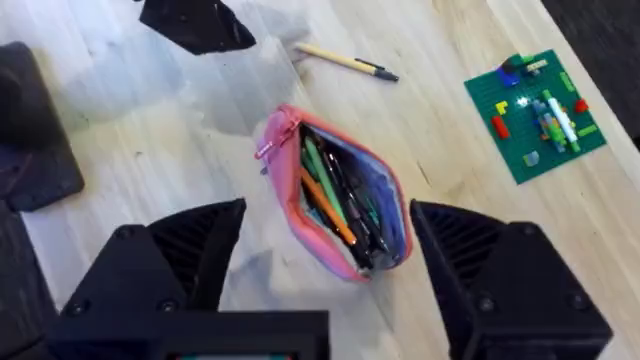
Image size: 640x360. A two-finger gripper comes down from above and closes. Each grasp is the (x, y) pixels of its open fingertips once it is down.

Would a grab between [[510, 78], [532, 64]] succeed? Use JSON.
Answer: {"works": false, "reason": "too_narrow"}

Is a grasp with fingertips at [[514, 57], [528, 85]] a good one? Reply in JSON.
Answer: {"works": true}

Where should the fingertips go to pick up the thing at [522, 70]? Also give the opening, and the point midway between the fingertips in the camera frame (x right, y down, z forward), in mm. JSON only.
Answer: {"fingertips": [[506, 53], [528, 86]], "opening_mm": 58, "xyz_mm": [278, -151, 526]}

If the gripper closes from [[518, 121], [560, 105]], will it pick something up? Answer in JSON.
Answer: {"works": true}

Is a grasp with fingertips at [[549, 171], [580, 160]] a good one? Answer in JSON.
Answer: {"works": false, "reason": "misses"}

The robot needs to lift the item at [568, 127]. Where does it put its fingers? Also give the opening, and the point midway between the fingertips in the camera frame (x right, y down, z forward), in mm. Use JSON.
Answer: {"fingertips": [[531, 147], [575, 128]], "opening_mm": 79, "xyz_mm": [320, -52, 510]}

